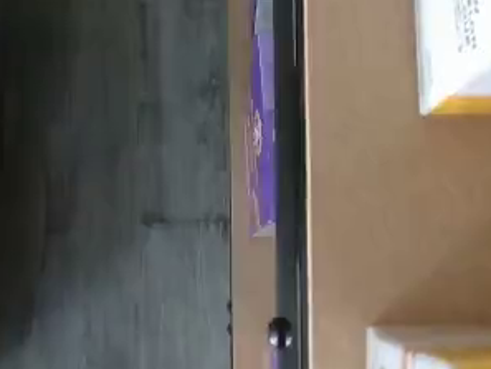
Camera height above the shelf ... 0.251 m
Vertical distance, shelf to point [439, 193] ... 0.000 m
